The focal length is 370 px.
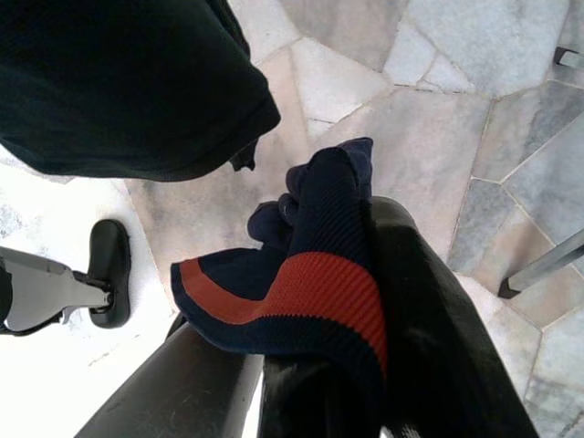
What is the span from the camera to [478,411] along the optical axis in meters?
0.060

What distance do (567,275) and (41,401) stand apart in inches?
38.31

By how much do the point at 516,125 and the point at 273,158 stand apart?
0.438 meters

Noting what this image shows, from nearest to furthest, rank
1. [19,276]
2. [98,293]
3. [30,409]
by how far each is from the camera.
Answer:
[19,276]
[98,293]
[30,409]

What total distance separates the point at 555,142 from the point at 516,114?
86mm

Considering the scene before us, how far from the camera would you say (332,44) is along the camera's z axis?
660 mm

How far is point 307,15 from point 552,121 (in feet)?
1.560

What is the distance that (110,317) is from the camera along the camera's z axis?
633 millimetres

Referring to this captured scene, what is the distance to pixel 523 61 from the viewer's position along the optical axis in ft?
2.158

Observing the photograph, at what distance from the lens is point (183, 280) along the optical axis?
0.378 ft

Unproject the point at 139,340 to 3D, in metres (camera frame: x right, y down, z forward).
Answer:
(-0.277, 0.231, 0.657)

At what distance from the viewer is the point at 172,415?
0.447 ft

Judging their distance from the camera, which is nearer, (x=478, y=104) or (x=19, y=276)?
(x=19, y=276)

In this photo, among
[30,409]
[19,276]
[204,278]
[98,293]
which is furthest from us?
[30,409]

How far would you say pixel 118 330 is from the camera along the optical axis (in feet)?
2.161

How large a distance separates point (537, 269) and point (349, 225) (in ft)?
2.082

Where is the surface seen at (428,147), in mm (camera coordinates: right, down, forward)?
(240, -115, 655)

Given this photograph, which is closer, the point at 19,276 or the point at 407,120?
the point at 19,276

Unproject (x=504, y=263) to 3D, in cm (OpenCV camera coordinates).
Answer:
(37.6, 9.1, 65.3)

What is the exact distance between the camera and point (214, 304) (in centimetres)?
9.2

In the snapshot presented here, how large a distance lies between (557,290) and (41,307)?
0.796 metres

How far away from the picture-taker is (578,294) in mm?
651

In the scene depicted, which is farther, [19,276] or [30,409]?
[30,409]
